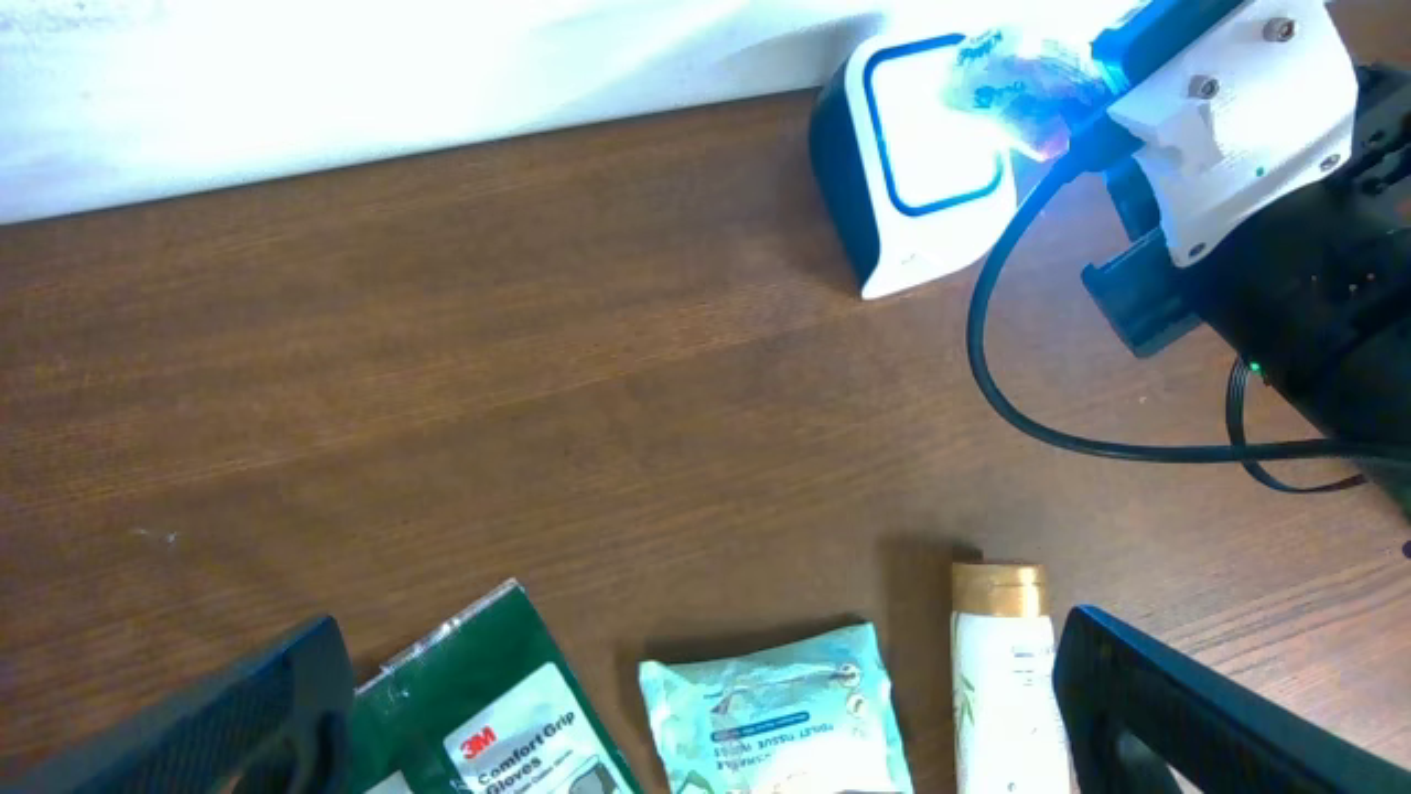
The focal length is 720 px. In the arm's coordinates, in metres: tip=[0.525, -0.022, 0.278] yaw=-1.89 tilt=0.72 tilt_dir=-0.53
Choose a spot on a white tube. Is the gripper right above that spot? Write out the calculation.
White tube: at (1010, 742)
Where the gripper would land: (603, 592)
Gap right in the image: about 0.203 m
Gap up in the image: about -0.071 m
Image right, in the arm's axes = (cos(yaw), sin(yaw)) = (cos(-1.89), sin(-1.89)) = (-0.314, -0.949)
Image up, in the arm's axes = (-sin(yaw), cos(yaw)) = (0.949, -0.314)
Move = gap right * image right + gap up * image up = 0.203 * (-0.314, -0.949) + (-0.071) * (0.949, -0.314) = (-0.131, -0.170) m
New position = tip + move = (0.525, -0.022) + (-0.131, -0.170) = (0.394, -0.192) m
Length of the move = sqrt((-0.131)^2 + (-0.170)^2) = 0.215 m
Lined up (within 0.02 m)? 0.215 >= 0.02, so no
